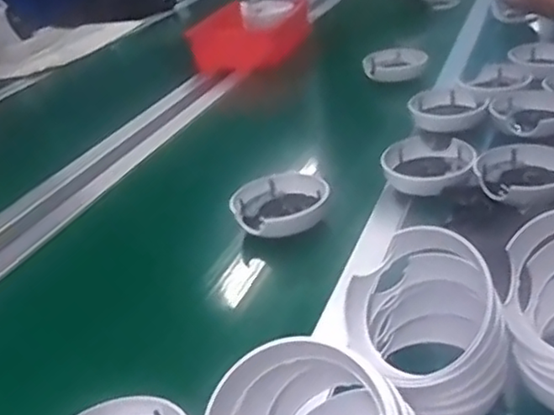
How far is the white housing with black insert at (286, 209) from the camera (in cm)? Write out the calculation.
Endpoints: (233, 215), (330, 191)
Actual size ≈ 12.6 cm
Apparent size = √((330 - 233)² + (215 - 191)²) = 100 px
Focal length ≈ 650 px
Distance = focal length · actual size / apparent size = 650 · 12.6 / 100 = 81.9 cm
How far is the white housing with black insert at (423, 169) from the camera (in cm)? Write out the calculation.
Endpoints: (380, 160), (473, 167)
Actual size ≈ 12.1 cm
Apparent size = √((473 - 380)² + (167 - 160)²) = 93 px
Distance = focal length · actual size / apparent size = 650 · 12.1 / 93 = 84.6 cm
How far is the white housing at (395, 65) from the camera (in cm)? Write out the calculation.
Endpoints: (362, 64), (429, 58)
Actual size ≈ 13.0 cm
Apparent size = √((429 - 362)² + (64 - 58)²) = 67 px
Distance = focal length · actual size / apparent size = 650 · 13.0 / 67 = 126.1 cm
